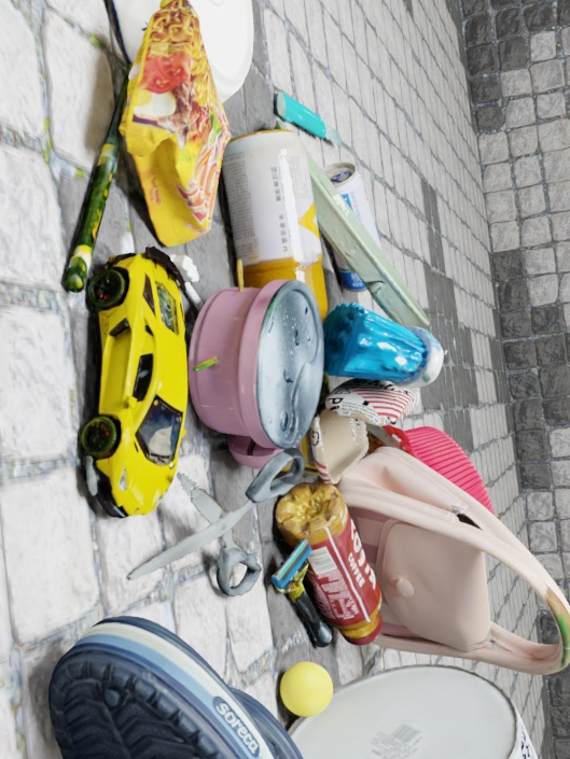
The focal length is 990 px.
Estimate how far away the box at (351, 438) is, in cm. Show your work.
Opposite edges: (315, 464), (418, 390)
True span across the line of sight ≈ 10.7 cm
Span in the image = √((418 − 315)² + (464 − 390)²) = 127 px
Distance = focal length × true span ÷ span in the image = 990 × 10.7 ÷ 127 = 83.4 cm
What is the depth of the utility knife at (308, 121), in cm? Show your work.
Opposite edges: (274, 100), (342, 143)
True span across the line of sight ≈ 8.5 cm
Span in the image = √((342 − 274)² + (143 − 100)²) = 80 px
Distance = focal length × true span ÷ span in the image = 990 × 8.5 ÷ 80 = 105.2 cm
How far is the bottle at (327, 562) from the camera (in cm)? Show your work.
Opposite edges: (299, 484), (364, 644)
True span across the line of sight ≈ 14.7 cm
Span in the image = √((364 − 299)² + (644 − 484)²) = 173 px
Distance = focal length × true span ÷ span in the image = 990 × 14.7 ÷ 173 = 84.1 cm
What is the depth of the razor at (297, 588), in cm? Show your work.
Opposite edges: (300, 540), (327, 646)
True span across the line of sight ≈ 9.0 cm
Span in the image = √((327 − 300)² + (646 − 540)²) = 109 px
Distance = focal length × true span ÷ span in the image = 990 × 9.0 ÷ 109 = 81.7 cm
